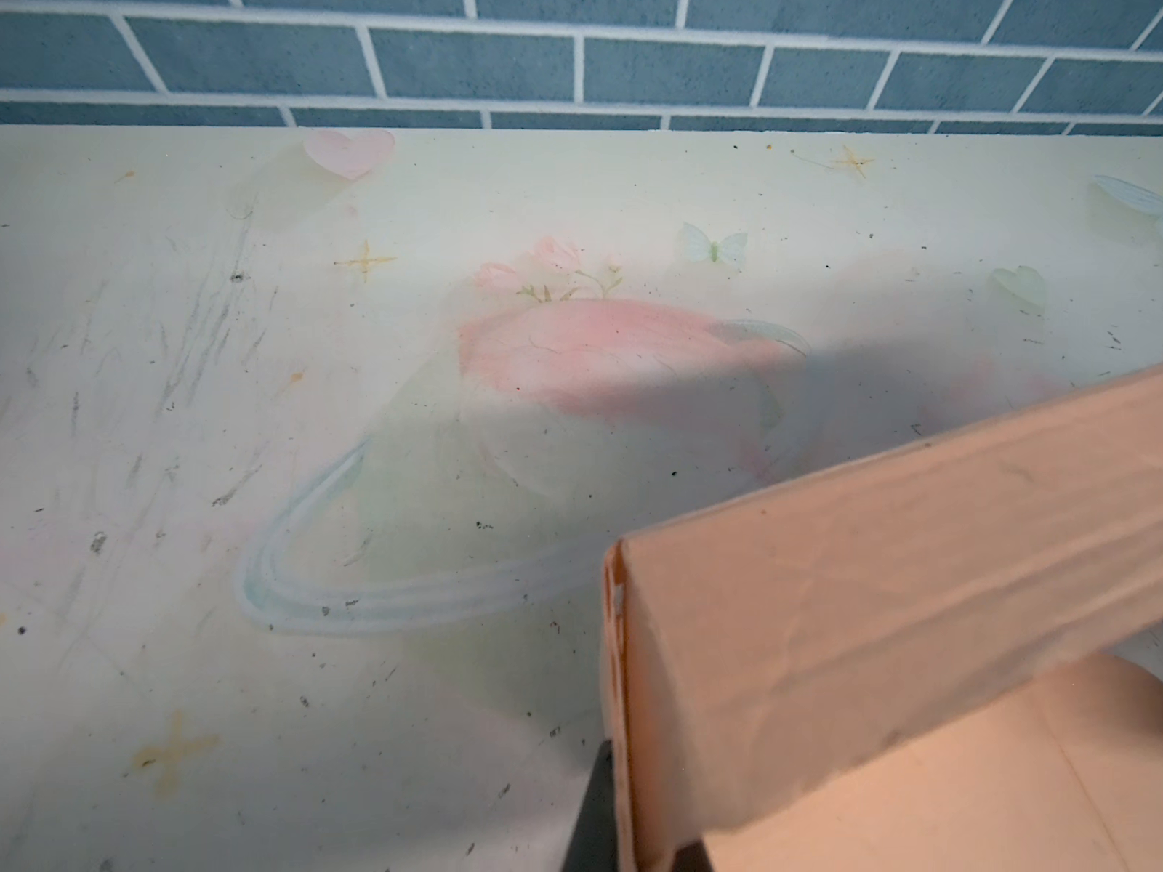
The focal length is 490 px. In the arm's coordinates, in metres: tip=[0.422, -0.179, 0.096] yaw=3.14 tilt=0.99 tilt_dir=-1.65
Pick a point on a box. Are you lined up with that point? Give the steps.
Box: pixel (1087, 479)
Going straight down, the gripper lands at: (594, 768)
Gap right in the image ≈ 0.084 m
Gap up in the image ≈ 0.042 m
Image right, in the arm's axes = (cos(yaw), sin(yaw)) = (cos(3.14), sin(3.14)) = (-1.000, 0.002)
Image up, in the arm's axes = (-sin(yaw), cos(yaw)) = (-0.002, -1.000)
Move = gap right × image right + gap up × image up = 0.084 × (-1.000, 0.002) + 0.042 × (-0.002, -1.000) = (-0.084, -0.042) m
Target = tip + move = (0.422, -0.179) + (-0.084, -0.042) = (0.338, -0.221) m
Length of the move = √((-0.084)² + (-0.042)²) = 0.094 m
Lined up (within 0.02 m)? 0.094 ≥ 0.02, so no
